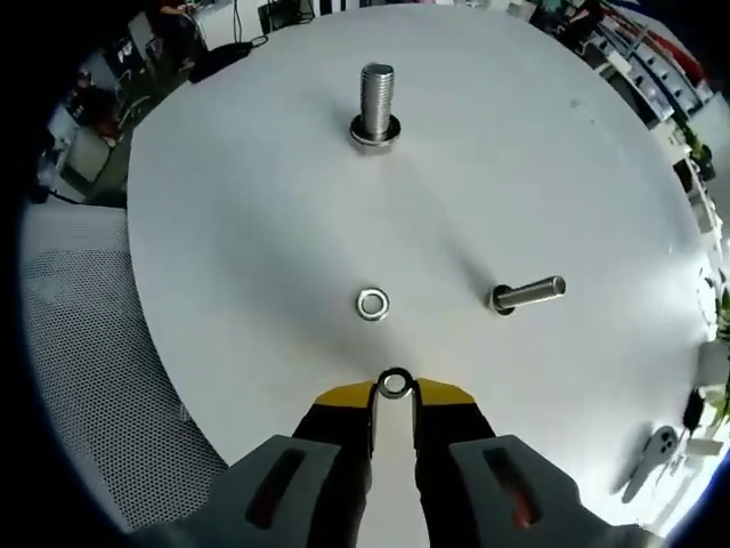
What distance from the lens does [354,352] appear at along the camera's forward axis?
13.2cm

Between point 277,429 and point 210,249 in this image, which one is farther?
point 210,249

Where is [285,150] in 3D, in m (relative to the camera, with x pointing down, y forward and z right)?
(-0.097, 0.159, -0.075)

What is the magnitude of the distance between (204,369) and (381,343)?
0.124m

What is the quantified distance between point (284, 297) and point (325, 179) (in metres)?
0.083

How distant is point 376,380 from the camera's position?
0.423ft

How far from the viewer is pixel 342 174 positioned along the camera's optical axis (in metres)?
0.155

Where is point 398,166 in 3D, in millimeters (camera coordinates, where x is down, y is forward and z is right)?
(-78, 159, 11)

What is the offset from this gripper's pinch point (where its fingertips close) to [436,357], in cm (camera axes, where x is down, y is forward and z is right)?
(-0.7, 0.6, 2.0)

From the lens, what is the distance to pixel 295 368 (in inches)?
5.04

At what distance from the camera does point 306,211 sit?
0.486 feet

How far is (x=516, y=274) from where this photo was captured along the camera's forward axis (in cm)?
14.7

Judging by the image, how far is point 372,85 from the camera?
4.09 inches

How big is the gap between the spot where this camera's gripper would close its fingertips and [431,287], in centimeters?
5.4

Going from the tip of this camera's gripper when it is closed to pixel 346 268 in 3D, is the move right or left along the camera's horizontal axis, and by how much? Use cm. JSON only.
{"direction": "left", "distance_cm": 3.3}

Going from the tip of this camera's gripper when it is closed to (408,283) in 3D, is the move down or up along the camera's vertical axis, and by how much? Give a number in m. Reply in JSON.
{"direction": "up", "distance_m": 0.051}

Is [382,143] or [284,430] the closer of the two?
[284,430]

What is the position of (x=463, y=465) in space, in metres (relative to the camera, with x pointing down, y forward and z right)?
(0.049, 0.046, 0.021)

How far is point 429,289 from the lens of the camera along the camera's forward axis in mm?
142

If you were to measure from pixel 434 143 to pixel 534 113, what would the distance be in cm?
16.3

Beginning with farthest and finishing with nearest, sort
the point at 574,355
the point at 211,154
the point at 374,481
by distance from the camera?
the point at 211,154, the point at 574,355, the point at 374,481

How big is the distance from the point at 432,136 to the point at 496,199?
0.071 m

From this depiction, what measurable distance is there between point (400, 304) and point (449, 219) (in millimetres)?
64

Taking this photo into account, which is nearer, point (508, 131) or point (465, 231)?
point (465, 231)

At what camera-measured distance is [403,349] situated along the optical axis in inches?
5.26

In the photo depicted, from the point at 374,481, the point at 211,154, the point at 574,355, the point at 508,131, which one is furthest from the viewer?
the point at 508,131

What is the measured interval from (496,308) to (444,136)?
139 millimetres
